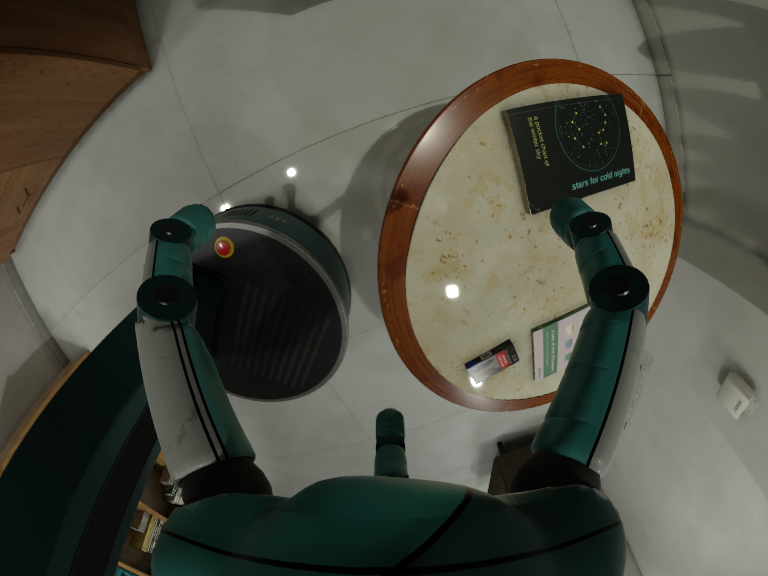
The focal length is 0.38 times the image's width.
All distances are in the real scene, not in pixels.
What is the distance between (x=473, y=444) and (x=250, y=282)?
1374 mm

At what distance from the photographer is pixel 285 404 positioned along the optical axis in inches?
44.09

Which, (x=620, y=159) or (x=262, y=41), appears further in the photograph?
(x=262, y=41)

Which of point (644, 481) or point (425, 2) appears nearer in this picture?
point (425, 2)

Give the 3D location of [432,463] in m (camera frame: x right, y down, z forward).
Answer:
(0.269, 0.973, 1.418)

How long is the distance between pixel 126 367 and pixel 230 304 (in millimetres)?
335

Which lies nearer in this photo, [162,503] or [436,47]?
[436,47]

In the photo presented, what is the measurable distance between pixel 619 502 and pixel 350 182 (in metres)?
3.155

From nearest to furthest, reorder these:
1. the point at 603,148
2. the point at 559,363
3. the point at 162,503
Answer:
1. the point at 603,148
2. the point at 559,363
3. the point at 162,503

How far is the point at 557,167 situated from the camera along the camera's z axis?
316 mm

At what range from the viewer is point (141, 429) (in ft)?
0.993

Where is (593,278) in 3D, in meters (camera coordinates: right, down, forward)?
(0.059, -0.003, 0.068)

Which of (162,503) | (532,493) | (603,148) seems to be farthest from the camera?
(162,503)

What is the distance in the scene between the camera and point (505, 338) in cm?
45.1

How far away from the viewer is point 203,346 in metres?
0.063

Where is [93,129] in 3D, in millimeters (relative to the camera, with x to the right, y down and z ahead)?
(-1010, -551, 551)

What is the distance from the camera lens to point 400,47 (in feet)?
1.952

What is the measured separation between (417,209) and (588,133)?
0.269 meters

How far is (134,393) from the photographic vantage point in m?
0.277

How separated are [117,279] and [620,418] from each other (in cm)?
132.4

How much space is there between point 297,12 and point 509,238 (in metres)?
0.798

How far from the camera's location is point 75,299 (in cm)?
82.0

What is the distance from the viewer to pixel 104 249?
0.750 m
